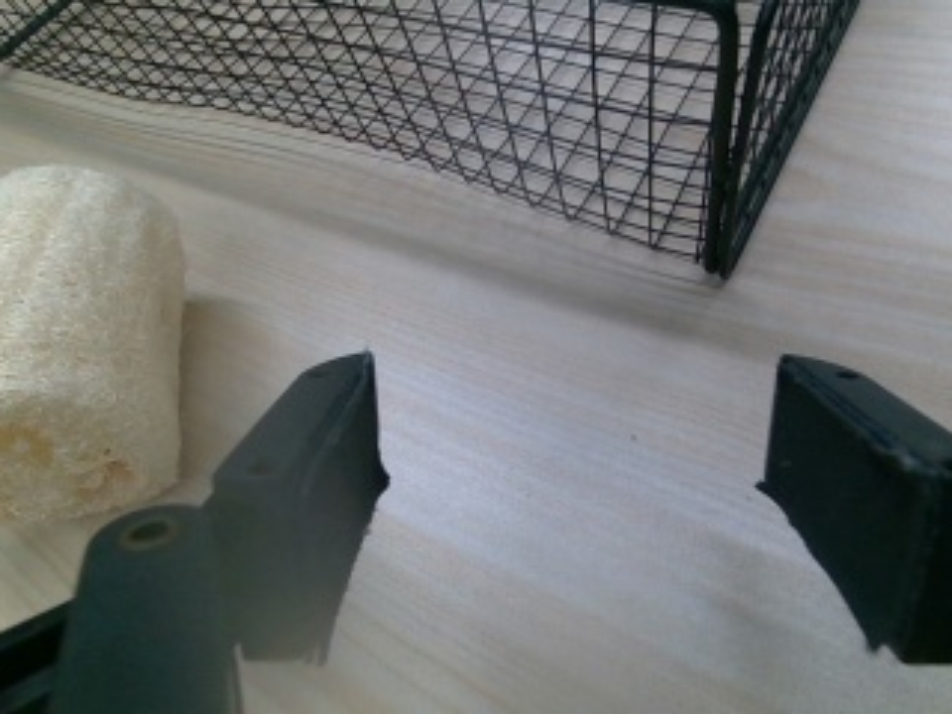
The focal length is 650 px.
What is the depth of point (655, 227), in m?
0.19
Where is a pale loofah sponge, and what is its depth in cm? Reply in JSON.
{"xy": [37, 287], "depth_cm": 14.3}
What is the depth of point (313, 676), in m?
0.14
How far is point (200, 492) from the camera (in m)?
0.17
